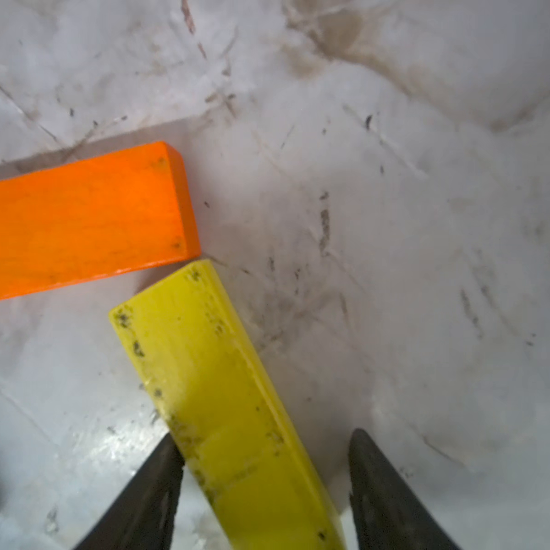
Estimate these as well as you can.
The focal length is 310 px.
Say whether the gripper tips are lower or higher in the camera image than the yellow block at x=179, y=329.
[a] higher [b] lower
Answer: b
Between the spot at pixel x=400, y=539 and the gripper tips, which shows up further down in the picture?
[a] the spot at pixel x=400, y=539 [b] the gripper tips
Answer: a
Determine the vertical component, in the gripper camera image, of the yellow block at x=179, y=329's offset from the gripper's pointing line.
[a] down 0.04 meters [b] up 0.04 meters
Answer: b
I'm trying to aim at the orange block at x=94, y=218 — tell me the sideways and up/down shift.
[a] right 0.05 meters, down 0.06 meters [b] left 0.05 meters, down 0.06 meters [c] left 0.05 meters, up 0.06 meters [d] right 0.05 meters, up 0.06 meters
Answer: c
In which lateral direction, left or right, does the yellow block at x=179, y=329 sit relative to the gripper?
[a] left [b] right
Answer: a
